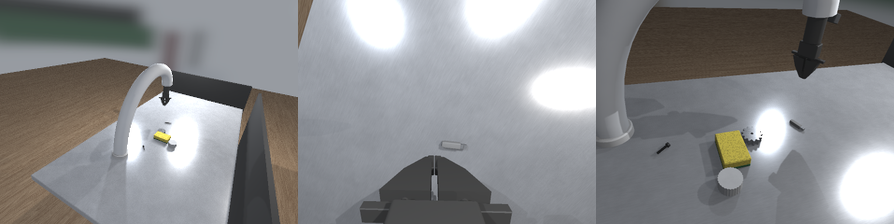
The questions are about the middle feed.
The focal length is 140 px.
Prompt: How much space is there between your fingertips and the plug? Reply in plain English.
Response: The fingertips are 126 millimeters from the plug.

